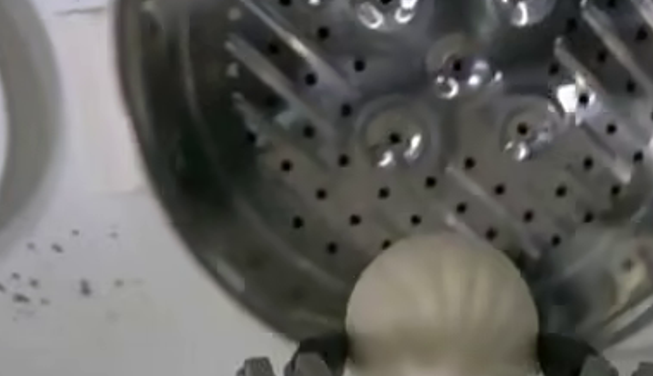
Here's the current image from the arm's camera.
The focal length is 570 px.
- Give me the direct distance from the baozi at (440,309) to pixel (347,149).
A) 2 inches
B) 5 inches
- B)
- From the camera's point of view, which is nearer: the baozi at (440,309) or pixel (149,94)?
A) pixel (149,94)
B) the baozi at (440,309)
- B)
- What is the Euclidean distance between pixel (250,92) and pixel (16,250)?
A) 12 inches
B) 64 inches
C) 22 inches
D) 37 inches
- A)
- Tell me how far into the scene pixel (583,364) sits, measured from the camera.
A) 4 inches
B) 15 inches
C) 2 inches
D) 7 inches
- D)
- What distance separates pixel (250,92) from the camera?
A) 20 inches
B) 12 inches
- B)
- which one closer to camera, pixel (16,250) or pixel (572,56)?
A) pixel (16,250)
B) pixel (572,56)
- B)
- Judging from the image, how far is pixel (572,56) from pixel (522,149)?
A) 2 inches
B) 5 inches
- A)
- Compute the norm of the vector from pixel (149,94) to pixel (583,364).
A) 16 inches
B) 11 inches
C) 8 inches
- C)
